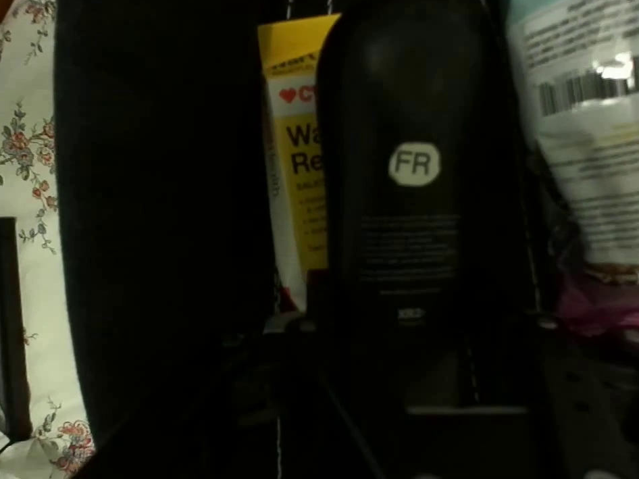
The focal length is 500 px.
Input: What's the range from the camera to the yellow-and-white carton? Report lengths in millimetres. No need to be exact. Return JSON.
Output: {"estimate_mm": 162}
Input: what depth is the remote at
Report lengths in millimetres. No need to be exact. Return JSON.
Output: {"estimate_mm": 138}
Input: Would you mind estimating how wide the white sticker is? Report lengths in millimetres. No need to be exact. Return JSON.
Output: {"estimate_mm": 14}
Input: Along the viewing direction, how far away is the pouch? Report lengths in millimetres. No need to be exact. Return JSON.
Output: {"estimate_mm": 126}
